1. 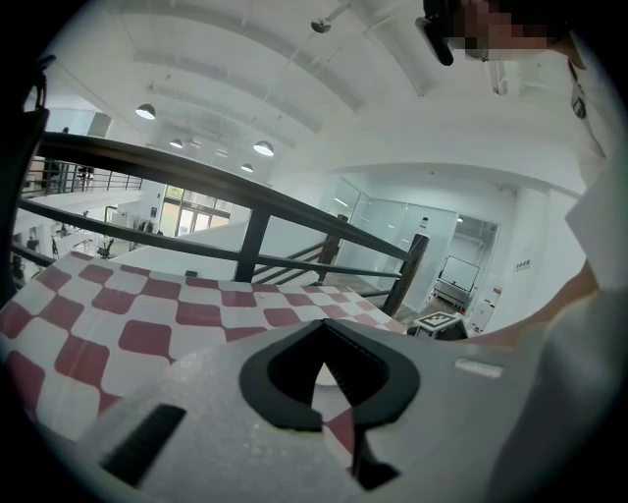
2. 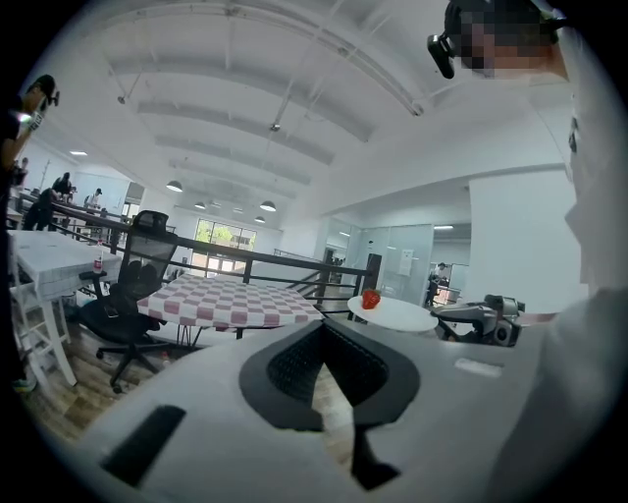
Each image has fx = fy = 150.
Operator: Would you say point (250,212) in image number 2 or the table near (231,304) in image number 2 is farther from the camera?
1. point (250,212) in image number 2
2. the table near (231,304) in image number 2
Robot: 1. point (250,212) in image number 2
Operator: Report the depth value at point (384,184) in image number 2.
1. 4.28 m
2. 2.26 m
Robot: 2. 2.26 m
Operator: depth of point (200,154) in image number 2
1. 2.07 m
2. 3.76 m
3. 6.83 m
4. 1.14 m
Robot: 2. 3.76 m
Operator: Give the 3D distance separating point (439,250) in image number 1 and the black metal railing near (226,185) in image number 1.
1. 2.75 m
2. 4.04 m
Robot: 2. 4.04 m
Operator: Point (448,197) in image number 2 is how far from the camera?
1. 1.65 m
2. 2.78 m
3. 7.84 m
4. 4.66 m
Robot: 2. 2.78 m
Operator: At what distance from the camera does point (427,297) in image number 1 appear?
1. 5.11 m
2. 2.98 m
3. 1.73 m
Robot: 2. 2.98 m
